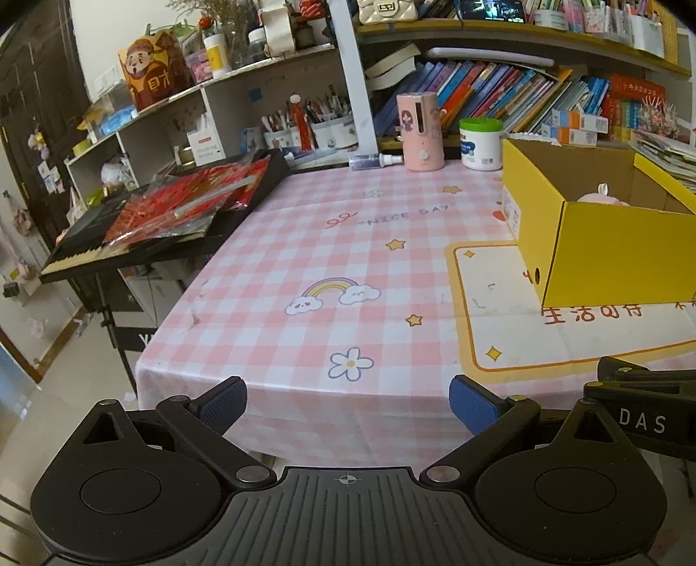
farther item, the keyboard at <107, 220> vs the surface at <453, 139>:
the keyboard at <107, 220>
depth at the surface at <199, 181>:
69.5 centimeters
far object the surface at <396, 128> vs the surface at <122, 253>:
the surface at <396, 128>
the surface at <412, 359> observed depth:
27.9 centimeters
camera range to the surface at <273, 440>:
31.9 centimeters
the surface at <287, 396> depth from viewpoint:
28.4 centimeters
